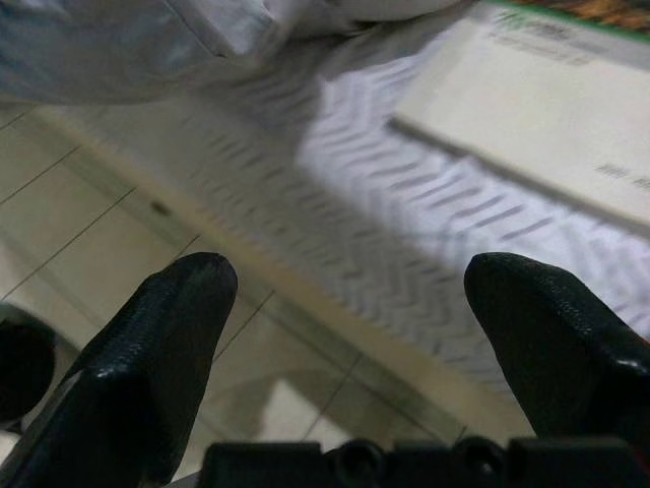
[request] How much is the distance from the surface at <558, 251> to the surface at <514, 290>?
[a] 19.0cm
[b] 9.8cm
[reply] a
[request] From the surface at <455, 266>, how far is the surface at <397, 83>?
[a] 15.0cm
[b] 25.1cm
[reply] a
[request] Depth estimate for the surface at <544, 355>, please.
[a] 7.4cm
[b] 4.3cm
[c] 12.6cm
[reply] a
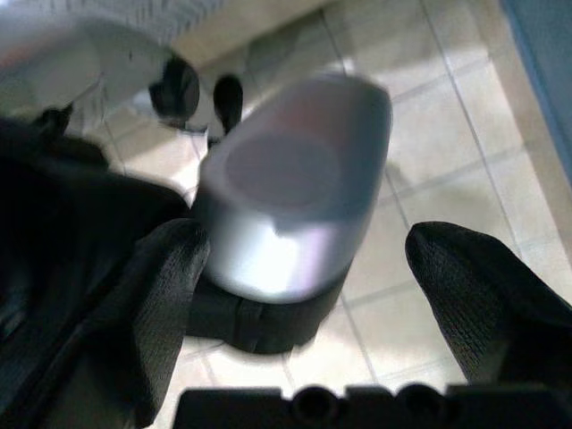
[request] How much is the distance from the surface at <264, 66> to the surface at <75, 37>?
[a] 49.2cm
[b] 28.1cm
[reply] a
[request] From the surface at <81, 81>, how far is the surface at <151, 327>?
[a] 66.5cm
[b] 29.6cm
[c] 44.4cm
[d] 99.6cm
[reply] b
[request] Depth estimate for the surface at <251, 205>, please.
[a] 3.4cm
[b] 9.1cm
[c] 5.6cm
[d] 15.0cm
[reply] d
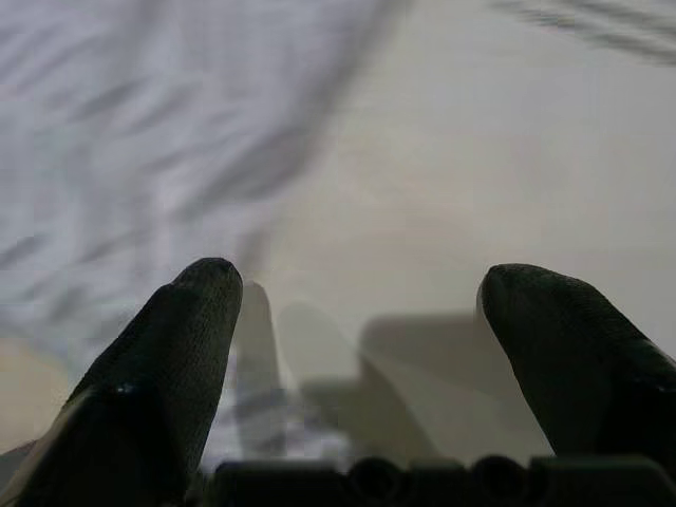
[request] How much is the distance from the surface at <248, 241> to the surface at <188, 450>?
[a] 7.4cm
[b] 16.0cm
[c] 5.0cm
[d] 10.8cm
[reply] a
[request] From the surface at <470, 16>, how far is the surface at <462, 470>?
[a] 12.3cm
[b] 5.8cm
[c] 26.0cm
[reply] a
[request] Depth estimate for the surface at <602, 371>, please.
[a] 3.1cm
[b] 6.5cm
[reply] b
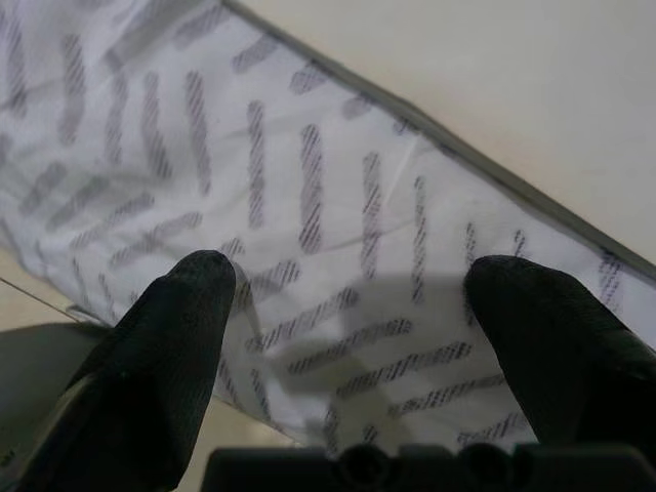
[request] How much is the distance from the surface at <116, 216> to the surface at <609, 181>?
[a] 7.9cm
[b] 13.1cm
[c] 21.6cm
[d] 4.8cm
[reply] b
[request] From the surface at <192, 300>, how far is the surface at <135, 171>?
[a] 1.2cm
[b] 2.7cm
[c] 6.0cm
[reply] c
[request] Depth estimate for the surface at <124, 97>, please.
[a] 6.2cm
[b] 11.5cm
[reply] b
